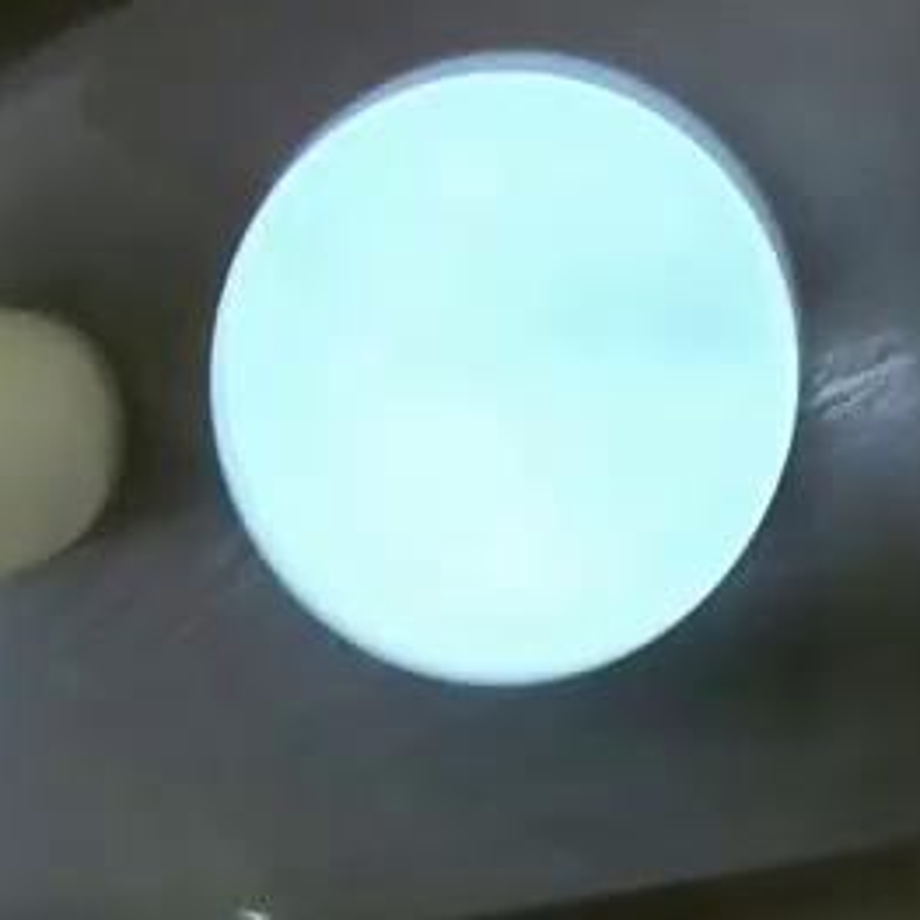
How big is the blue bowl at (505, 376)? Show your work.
Physical size ≈ 11.8 cm
Edges: (505, 57), (505, 683)
Size in the image = 683 - 57 = 626 px
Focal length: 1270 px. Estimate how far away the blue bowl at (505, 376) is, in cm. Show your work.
Depth = focal length × physical size / size in the image = 1270 × 11.8 / 626 = 23.9 cm
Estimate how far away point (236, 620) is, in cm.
31.1
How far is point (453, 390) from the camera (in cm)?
23.6
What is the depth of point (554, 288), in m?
0.227
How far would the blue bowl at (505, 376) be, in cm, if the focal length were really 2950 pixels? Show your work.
Depth = focal length × physical size / size in the image = 2950 × 11.8 / 626 = 55.6 cm
